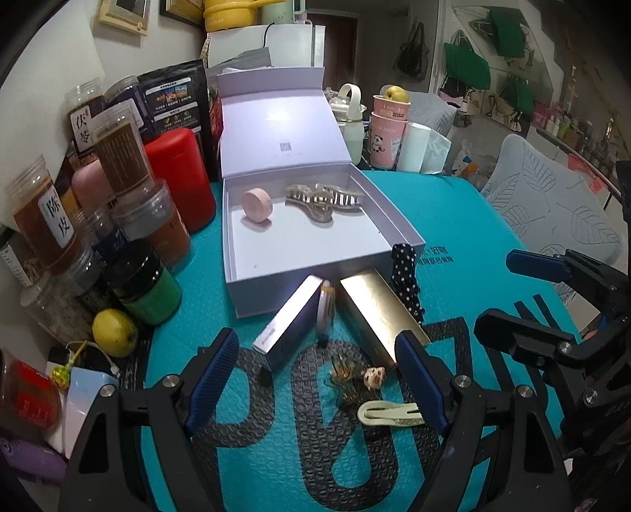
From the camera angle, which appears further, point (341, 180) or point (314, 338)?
point (341, 180)

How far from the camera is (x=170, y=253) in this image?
27.0cm

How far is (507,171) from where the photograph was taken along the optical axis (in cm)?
45.6

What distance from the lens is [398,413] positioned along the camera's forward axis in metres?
0.167

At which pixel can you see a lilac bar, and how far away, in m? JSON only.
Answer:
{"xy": [290, 319], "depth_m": 0.199}

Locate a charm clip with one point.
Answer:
(355,376)

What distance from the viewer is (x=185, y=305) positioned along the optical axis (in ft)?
0.851

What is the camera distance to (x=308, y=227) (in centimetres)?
35.9

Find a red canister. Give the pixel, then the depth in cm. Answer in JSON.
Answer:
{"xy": [180, 177], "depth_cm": 28.2}

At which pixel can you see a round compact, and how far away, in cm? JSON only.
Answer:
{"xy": [257, 205], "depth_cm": 33.6}

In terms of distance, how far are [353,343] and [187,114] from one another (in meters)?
0.444

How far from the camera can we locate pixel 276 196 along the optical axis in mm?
405

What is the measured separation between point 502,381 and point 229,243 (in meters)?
0.373

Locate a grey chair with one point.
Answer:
(552, 212)

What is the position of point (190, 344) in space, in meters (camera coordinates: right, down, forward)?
(-0.133, 0.083, 0.227)

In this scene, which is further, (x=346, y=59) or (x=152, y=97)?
(x=346, y=59)

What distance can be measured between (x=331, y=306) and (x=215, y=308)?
0.448ft

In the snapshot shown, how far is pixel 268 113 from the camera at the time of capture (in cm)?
39.4

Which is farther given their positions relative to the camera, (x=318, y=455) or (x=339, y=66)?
(x=339, y=66)

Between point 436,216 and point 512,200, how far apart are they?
0.303 meters

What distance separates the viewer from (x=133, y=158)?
7.67 inches

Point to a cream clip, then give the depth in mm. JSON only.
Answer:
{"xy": [391, 414], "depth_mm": 164}

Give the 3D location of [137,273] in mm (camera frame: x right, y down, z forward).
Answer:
(-174, 7, 193)
